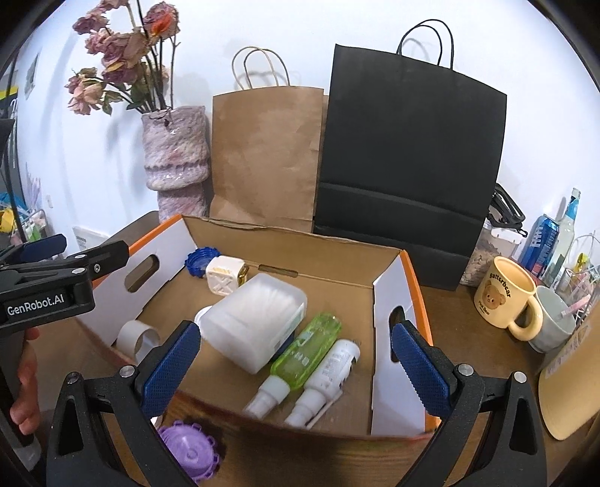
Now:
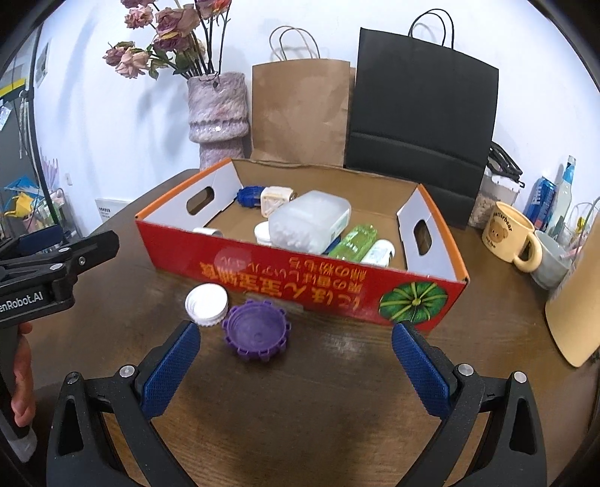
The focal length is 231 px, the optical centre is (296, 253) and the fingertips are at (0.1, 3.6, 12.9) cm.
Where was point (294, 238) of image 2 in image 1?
[231, 347]
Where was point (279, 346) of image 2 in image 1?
[207, 475]
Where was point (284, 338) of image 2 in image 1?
[211, 471]
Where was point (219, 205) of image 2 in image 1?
[165, 274]
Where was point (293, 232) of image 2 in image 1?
[229, 340]
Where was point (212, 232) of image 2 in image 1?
[142, 331]
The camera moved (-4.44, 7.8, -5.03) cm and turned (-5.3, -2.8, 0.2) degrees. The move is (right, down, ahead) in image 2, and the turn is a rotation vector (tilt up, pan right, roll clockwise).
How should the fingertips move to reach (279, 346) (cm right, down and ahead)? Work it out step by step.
In image 1: (207, 475)
Lens distortion: too large to triangulate
Depth ≈ 16.0 cm
Right of the camera ≈ -1.3 cm
Down from the camera ≈ 6.8 cm
Offset = (right, down, depth) - fingertips = (-1.3, 6.8, 16.0) - (0.1, 3.6, 12.9) = (-1.4, 3.2, 3.1) cm
Between the fingers? no
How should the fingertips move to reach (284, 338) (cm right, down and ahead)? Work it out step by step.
In image 1: (211, 471)
Lens distortion: too large to triangulate
Depth ≈ 16.5 cm
Right of the camera ≈ -1.0 cm
Down from the camera ≈ 6.4 cm
Offset = (right, down, depth) - fingertips = (-1.0, 6.4, 16.5) - (0.1, 3.6, 12.9) = (-1.1, 2.8, 3.6) cm
Between the fingers? no
